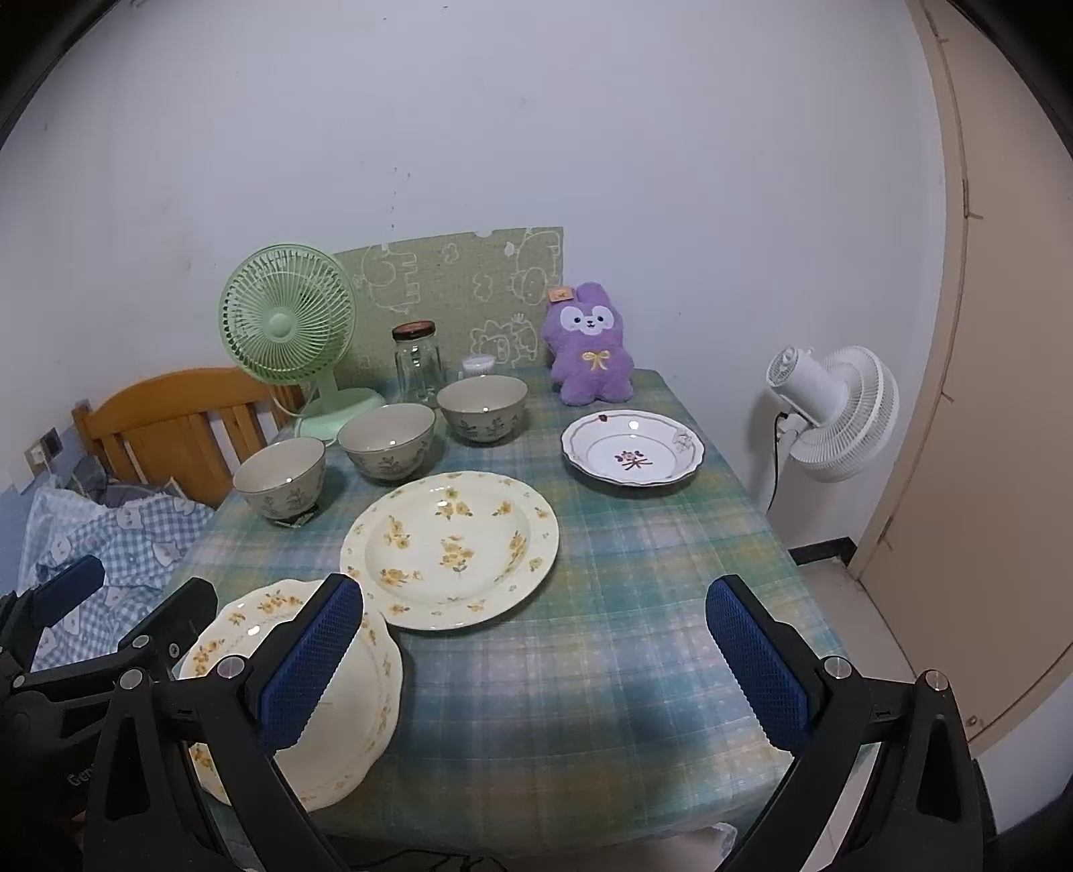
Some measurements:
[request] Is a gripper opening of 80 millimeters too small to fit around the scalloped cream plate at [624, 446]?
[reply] Yep.
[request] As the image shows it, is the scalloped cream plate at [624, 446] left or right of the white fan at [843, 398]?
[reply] Left.
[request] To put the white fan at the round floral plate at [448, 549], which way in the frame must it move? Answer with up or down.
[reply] Down.
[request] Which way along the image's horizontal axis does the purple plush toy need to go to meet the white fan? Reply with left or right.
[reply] Right.
